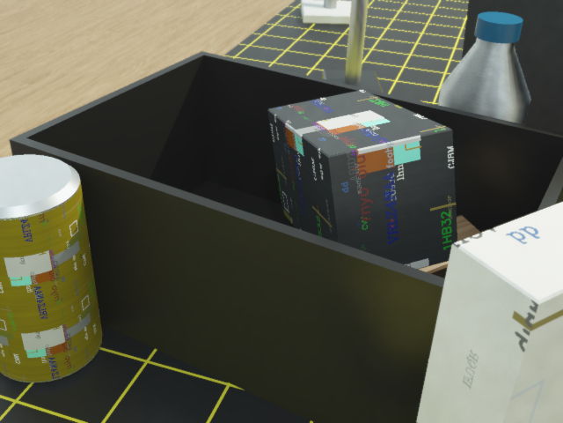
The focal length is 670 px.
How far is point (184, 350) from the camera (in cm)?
41.3
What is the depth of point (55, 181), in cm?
36.1
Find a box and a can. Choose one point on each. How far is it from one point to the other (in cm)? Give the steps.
Box: pixel (368, 176), depth ≈ 35.3 cm
Can: pixel (45, 271), depth ≈ 35.9 cm
Difference across the image ≈ 17.9 cm
Depth difference = 35.9 - 35.3 = 0.6 cm
Total distance = √(difference across the image² + depth difference²) = √(17.9² + 0.6²) = 17.9 cm
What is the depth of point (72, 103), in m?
2.881
